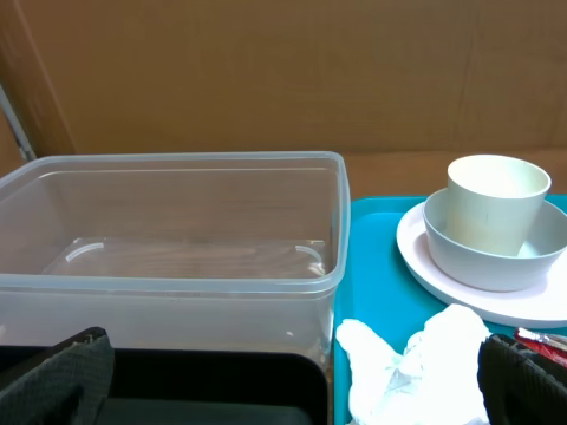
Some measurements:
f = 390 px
**Question:** Checking: how far is the small cup at (496, 202) from my camera right now, in millimeters? Not visible? Then just say 'skip'.
**Answer:** The camera is 279 mm from the small cup at (496, 202).

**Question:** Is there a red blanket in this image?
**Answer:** No.

